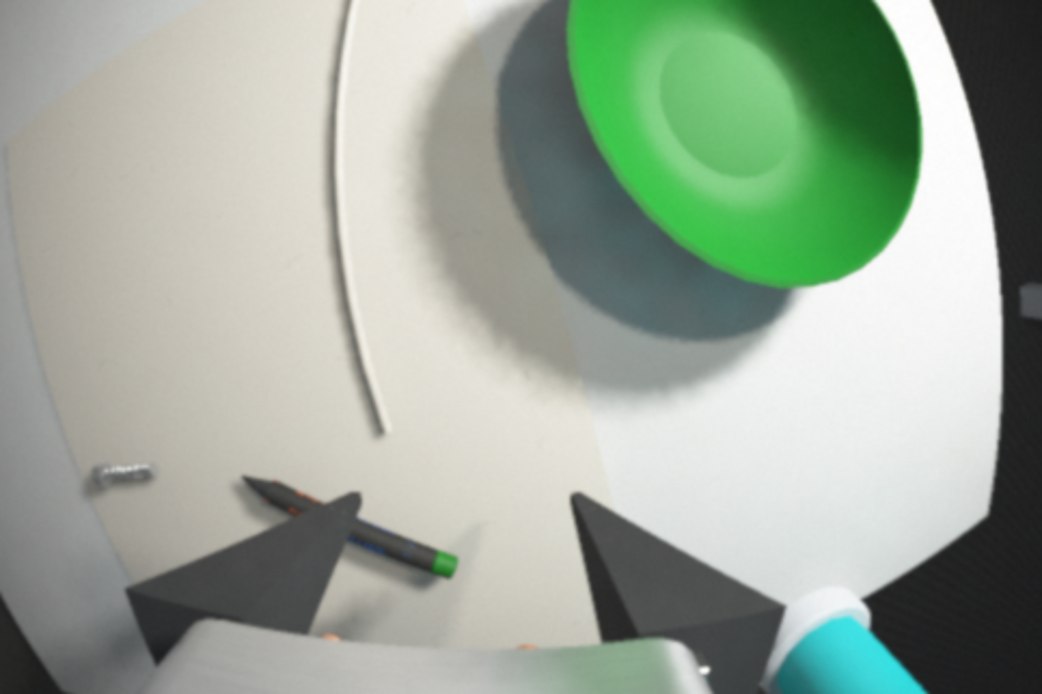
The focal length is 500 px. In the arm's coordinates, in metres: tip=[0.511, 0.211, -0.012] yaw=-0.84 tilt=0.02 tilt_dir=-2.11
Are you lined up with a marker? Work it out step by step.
Marker: pixel (363, 531)
Spot straight below the gripper: (472, 439)
Gap right in the image: about -0.055 m
Gap up in the image: about -0.046 m
Image right, in the arm's axes = (cos(yaw), sin(yaw)) = (cos(-0.84), sin(-0.84)) = (0.667, -0.745)
Image up, in the arm's axes = (-sin(yaw), cos(yaw)) = (0.745, 0.667)
Move = gap right * image right + gap up * image up = -0.055 * (0.667, -0.745) + (-0.046) * (0.745, 0.667) = (-0.071, 0.010) m
New position = tip + move = (0.511, 0.211) + (-0.071, 0.010) = (0.440, 0.221) m
Distance to move = sqrt((-0.071)^2 + 0.010^2) = 0.072 m
Lined up (within 0.02 m)? 0.072 >= 0.02, so no
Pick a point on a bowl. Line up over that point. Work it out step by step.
Bowl: pixel (747, 91)
Spot straight below the gripper: (472, 439)
Gap right in the image: about 0.144 m
Gap up in the image: about 0.172 m
Image right, in the arm's axes = (cos(yaw), sin(yaw)) = (cos(-0.84), sin(-0.84)) = (0.667, -0.745)
Image up, in the arm's axes = (-sin(yaw), cos(yaw)) = (0.745, 0.667)
Move = gap right * image right + gap up * image up = 0.144 * (0.667, -0.745) + 0.172 * (0.745, 0.667) = (0.224, 0.007) m
New position = tip + move = (0.511, 0.211) + (0.224, 0.007) = (0.735, 0.218) m
Distance to move = sqrt(0.224^2 + 0.007^2) = 0.224 m
Lined up before the move (within 0.02 m)? 0.224 >= 0.02, so no
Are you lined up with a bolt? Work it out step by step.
Bolt: pixel (108, 473)
Spot straight below the gripper: (472, 439)
Gap right in the image: about -0.221 m
Gap up in the image: about -0.030 m
Image right, in the arm's axes = (cos(yaw), sin(yaw)) = (cos(-0.84), sin(-0.84)) = (0.667, -0.745)
Image up, in the arm's axes = (-sin(yaw), cos(yaw)) = (0.745, 0.667)
Move = gap right * image right + gap up * image up = -0.221 * (0.667, -0.745) + (-0.030) * (0.745, 0.667) = (-0.170, 0.145) m
New position = tip + move = (0.511, 0.211) + (-0.170, 0.145) = (0.341, 0.356) m
Distance to move = sqrt((-0.170)^2 + 0.145^2) = 0.223 m
Lined up (within 0.02 m)? 0.223 >= 0.02, so no
